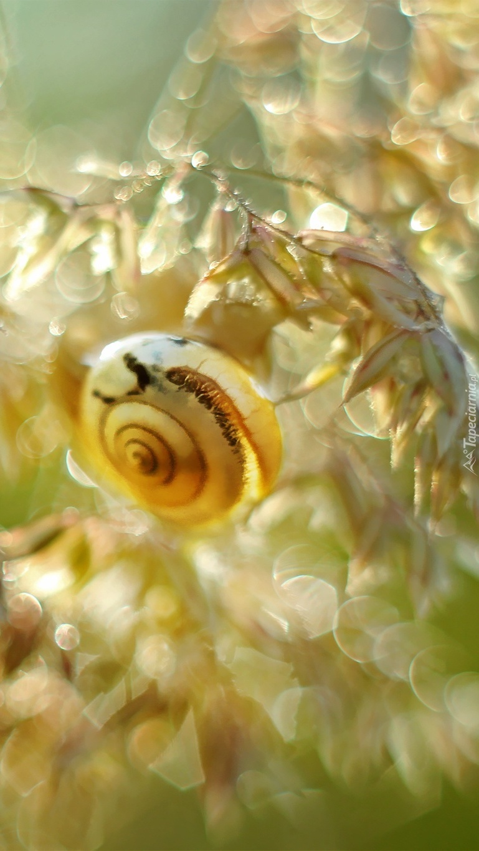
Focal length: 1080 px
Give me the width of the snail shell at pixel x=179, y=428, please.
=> 0.012 m.
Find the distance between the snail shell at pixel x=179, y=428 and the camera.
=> 0.060 m.
